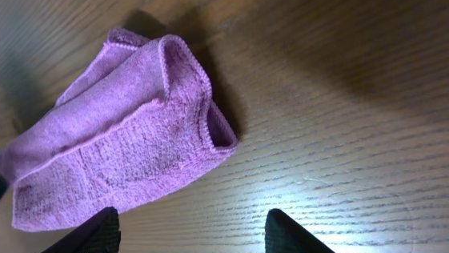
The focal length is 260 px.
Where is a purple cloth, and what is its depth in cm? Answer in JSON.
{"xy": [133, 134], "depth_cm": 20.8}
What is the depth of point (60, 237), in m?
0.327
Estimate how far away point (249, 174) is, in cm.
17.6
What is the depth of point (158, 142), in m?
0.196
